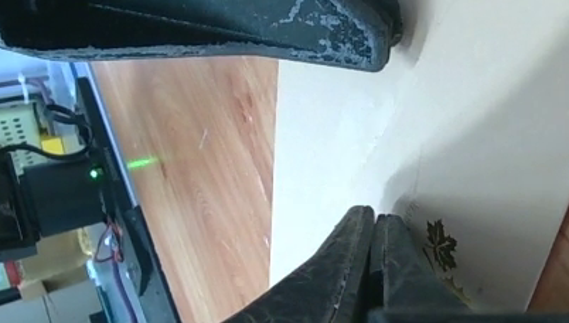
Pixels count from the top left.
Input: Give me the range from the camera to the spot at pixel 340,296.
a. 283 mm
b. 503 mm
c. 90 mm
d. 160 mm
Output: c. 90 mm
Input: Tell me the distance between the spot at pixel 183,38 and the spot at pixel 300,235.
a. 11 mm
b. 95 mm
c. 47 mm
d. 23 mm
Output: b. 95 mm
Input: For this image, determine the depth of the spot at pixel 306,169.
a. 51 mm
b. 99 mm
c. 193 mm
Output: c. 193 mm
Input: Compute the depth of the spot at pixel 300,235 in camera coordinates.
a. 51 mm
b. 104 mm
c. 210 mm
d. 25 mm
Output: c. 210 mm
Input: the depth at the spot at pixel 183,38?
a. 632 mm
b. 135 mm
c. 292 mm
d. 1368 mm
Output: b. 135 mm
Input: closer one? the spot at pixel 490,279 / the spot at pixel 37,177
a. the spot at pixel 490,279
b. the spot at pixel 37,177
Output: a. the spot at pixel 490,279
